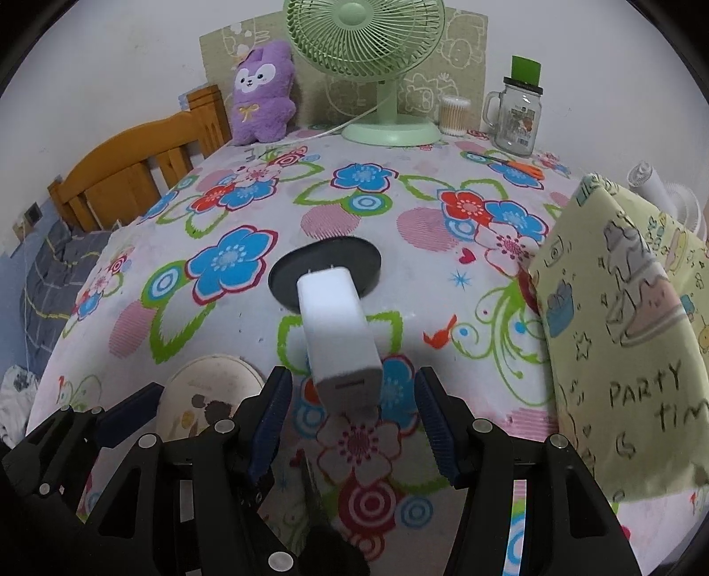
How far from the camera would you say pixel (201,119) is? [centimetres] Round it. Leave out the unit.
43
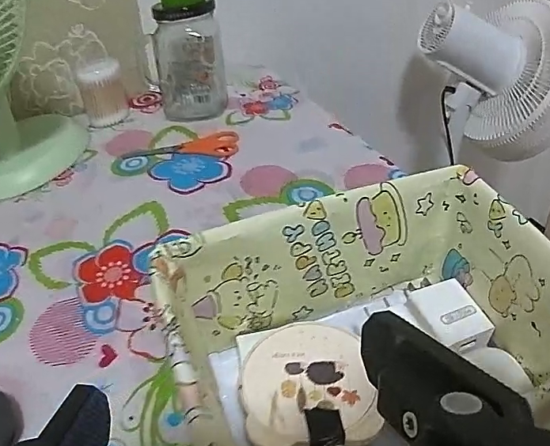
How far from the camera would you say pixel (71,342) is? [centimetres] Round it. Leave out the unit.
32
